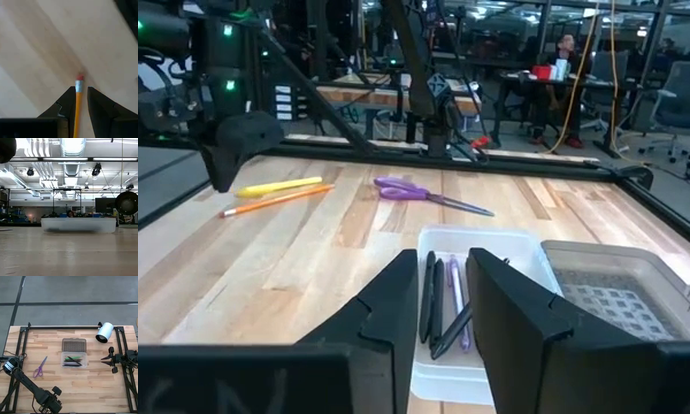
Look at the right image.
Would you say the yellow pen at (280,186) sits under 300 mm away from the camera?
no
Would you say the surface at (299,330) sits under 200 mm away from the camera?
no
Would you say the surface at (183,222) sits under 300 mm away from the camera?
no
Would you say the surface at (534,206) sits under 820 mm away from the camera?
yes
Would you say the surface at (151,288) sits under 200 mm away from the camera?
no
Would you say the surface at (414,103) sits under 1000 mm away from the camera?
yes
